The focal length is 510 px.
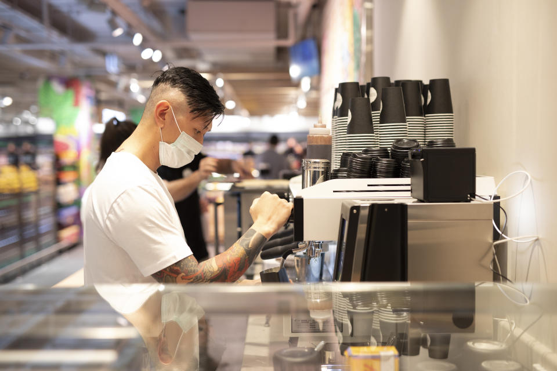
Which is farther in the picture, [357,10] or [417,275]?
[357,10]

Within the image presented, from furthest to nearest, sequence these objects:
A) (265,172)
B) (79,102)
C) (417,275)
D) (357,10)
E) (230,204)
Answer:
(79,102) → (265,172) → (357,10) → (230,204) → (417,275)

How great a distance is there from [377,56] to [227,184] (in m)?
1.80

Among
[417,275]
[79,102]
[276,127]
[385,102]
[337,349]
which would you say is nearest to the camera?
[337,349]

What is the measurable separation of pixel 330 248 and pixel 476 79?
4.74 feet

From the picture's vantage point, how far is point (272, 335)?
1.01 meters

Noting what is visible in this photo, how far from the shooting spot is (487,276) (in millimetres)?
1512

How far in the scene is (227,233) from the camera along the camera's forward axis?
3604 millimetres

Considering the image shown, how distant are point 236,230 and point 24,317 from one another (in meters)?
2.66

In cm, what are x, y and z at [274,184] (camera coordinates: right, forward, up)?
(-3, 382, 1)

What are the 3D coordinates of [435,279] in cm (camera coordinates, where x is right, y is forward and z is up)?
(45, 147, -27)

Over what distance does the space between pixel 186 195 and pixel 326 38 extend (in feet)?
15.7

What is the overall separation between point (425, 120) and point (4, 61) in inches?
423

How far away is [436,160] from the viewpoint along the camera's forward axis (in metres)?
1.41

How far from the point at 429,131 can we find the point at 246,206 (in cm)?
180

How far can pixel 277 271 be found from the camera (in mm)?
2127

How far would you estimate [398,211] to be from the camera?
1396 mm

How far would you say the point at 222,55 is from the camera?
11.5 meters

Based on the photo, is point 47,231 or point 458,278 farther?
point 47,231

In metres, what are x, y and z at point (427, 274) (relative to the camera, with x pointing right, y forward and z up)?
(0.43, 1.47, -0.26)

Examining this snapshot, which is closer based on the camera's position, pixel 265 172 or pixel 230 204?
pixel 230 204

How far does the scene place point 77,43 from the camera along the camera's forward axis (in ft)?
27.9

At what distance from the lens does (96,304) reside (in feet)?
3.21
